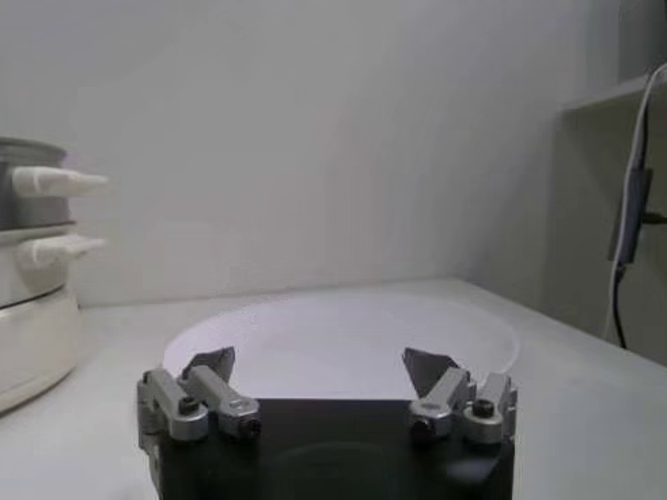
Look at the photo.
distance from camera to point x=55, y=180 = 35 cm
point x=46, y=411 vs point x=129, y=473 depth delta = 8 cm
closer to viewer point x=226, y=440 vs point x=542, y=280 = point x=226, y=440
depth of point x=345, y=159 = 74 cm
point x=383, y=68 camera range = 73 cm
